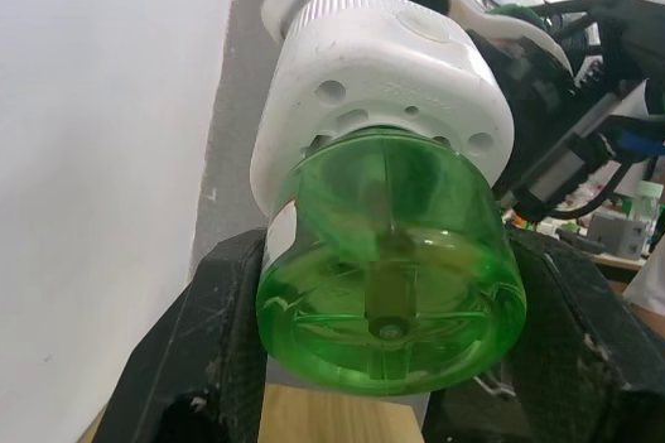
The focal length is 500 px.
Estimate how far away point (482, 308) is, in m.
0.072
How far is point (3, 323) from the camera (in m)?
0.256
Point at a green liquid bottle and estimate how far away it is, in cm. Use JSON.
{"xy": [391, 294], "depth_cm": 7.0}
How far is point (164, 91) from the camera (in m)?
0.435
